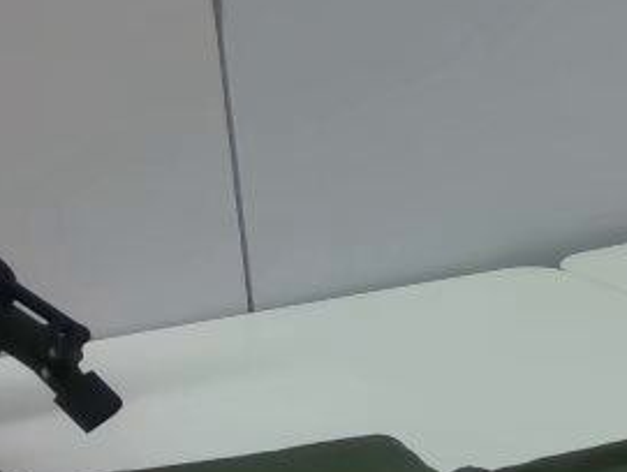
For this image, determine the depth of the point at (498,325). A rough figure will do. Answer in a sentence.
From the viewpoint of this photo, the point at (498,325) is 0.81 metres away.
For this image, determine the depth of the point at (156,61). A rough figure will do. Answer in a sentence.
From the viewpoint of this photo, the point at (156,61) is 0.84 metres away.
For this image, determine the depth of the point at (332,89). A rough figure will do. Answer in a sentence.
From the viewpoint of this photo, the point at (332,89) is 0.88 metres away.
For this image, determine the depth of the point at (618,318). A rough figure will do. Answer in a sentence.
From the viewpoint of this photo, the point at (618,318) is 0.80 metres away.
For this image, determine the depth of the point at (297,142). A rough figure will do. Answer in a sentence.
From the viewpoint of this photo, the point at (297,142) is 0.88 metres away.
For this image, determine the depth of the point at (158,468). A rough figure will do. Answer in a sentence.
From the viewpoint of this photo, the point at (158,468) is 0.62 metres away.
